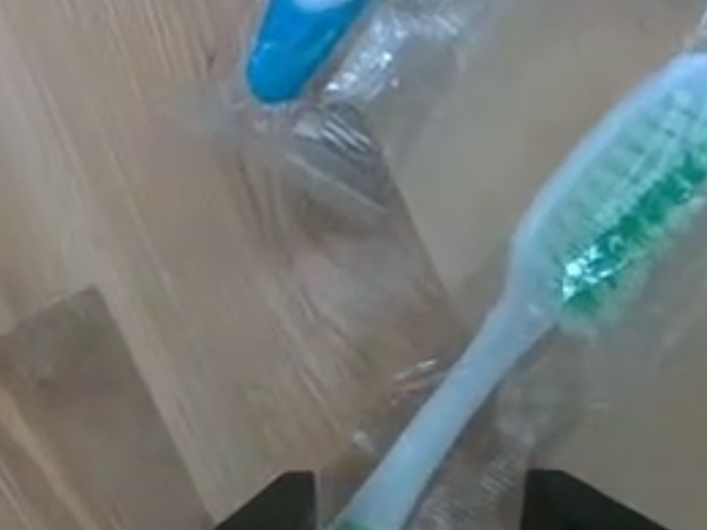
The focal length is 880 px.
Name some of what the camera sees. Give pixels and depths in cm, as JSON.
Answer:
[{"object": "wrapped green toothbrush", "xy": [523, 343], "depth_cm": 10.8}]

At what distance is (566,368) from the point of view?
0.351 ft

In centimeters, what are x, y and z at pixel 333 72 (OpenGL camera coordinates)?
(-0.3, 2.4, -11.2)

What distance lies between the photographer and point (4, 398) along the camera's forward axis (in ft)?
0.417

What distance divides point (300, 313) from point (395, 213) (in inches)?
0.71

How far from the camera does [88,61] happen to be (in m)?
0.121

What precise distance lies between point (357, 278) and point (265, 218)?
0.048 ft

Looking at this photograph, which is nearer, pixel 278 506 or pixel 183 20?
pixel 278 506

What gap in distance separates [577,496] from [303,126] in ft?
0.184

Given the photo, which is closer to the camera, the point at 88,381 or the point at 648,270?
the point at 648,270

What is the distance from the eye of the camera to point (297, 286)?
0.115m

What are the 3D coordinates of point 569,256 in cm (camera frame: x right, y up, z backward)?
(2.5, 0.1, -10.3)

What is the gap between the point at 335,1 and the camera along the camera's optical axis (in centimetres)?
10.3

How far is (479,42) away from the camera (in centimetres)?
10.8

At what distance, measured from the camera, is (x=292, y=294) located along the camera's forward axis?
0.115 meters

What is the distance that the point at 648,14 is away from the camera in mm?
103

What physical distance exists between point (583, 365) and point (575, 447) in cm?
1.0
